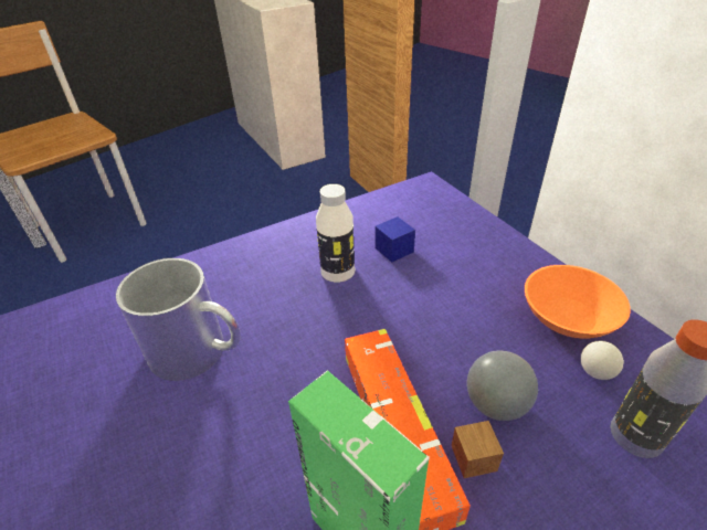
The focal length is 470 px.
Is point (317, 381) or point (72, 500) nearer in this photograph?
point (317, 381)

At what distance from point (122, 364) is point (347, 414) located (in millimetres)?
366

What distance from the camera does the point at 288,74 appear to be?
7.868ft

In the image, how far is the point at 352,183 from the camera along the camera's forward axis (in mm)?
2554

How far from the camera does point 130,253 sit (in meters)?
2.15

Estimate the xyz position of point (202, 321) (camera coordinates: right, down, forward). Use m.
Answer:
(-0.158, 0.060, 0.497)

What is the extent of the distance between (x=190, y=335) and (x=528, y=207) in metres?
2.14

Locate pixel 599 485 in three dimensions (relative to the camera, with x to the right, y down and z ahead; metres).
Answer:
(0.218, 0.196, 0.422)

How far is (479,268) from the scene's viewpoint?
0.65 m

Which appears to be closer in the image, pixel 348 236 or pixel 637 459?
pixel 637 459

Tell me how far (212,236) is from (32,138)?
84.4 centimetres

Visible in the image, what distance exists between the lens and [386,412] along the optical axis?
442mm

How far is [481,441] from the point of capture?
422 millimetres

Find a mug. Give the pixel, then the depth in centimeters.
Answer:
(180, 328), 47.7 centimeters

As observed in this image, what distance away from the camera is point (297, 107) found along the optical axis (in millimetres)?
2523

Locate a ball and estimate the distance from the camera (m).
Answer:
(602, 360), 0.483 m

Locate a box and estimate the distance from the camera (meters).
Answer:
(356, 462), 0.262 meters

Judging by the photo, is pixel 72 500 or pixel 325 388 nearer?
pixel 325 388

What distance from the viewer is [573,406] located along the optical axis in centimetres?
48.2

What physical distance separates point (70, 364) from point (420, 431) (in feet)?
1.32
